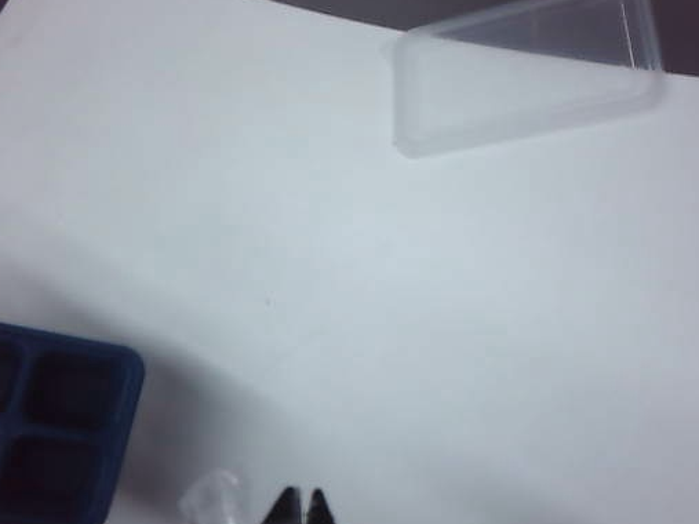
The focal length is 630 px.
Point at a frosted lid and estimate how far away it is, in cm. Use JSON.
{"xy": [528, 61], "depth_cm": 29.8}
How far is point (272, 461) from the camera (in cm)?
27.7
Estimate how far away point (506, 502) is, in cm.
23.8
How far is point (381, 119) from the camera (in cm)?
31.8
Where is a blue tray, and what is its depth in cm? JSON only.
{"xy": [15, 425], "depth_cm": 22.6}
